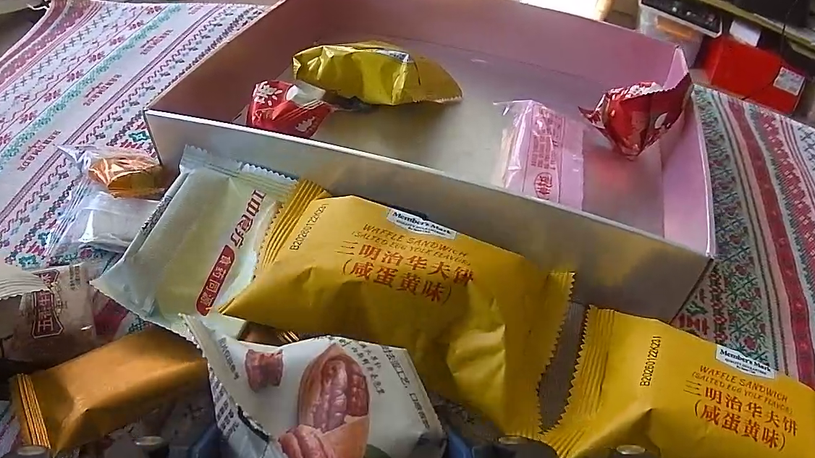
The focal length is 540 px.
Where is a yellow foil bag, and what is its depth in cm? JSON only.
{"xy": [348, 265], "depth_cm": 16.4}
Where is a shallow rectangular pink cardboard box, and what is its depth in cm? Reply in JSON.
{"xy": [638, 249], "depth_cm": 17.0}
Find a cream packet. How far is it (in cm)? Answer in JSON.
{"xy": [195, 252], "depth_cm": 20.3}
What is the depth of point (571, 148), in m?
0.221
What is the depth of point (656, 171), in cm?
25.2
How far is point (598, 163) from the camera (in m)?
0.257
